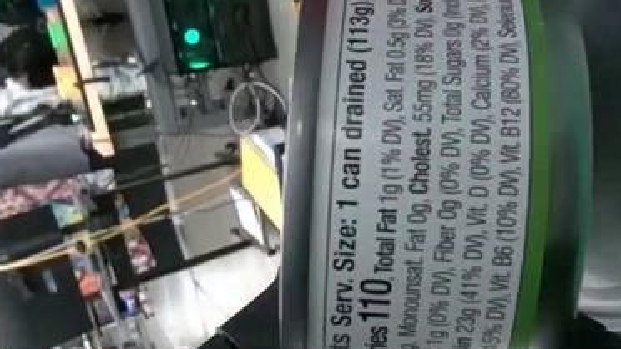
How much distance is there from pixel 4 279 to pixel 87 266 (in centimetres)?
37.7

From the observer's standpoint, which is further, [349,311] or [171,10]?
[171,10]

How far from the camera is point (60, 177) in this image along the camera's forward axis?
3973 mm

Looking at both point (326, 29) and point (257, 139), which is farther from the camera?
point (257, 139)

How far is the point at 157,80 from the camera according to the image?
109.55 inches

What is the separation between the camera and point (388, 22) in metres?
0.066

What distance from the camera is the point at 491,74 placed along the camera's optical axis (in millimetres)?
62

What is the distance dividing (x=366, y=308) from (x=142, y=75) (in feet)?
9.846

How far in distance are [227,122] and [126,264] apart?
971 millimetres

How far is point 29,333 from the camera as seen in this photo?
2.809m

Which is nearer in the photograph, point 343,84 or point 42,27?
point 343,84

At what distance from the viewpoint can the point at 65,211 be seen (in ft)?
8.863

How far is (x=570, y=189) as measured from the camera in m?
0.059

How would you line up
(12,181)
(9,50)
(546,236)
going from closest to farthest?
(546,236) < (9,50) < (12,181)

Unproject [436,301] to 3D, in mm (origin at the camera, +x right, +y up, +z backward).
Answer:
(14, -14, -60)

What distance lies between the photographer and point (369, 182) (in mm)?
60

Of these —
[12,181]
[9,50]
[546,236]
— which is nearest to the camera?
[546,236]

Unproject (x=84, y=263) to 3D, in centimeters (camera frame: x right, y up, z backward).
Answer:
(-116.9, -46.2, -283.7)

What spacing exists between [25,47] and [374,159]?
10.760ft

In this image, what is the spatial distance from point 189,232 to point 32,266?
1243mm

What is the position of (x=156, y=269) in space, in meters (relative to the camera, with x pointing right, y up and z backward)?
(-0.953, -0.593, -3.376)

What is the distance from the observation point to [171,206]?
3.332 metres

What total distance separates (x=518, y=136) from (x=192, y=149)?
11.206ft
